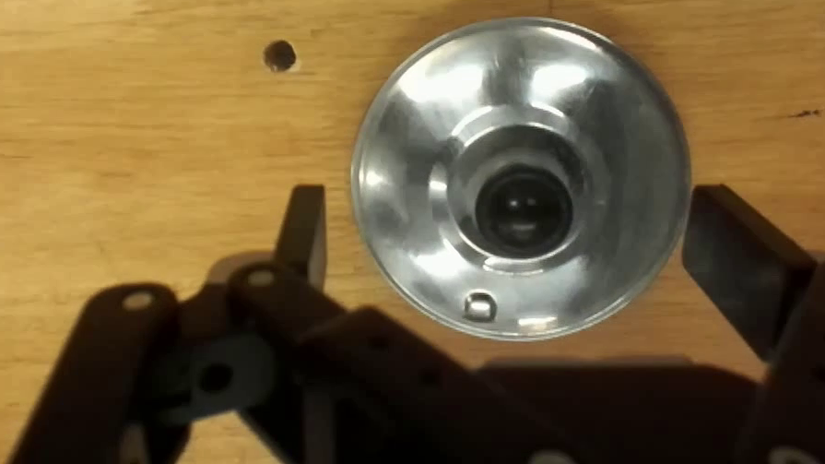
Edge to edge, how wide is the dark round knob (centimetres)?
2.5 centimeters
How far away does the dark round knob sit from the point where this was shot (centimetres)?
17.8 centimeters
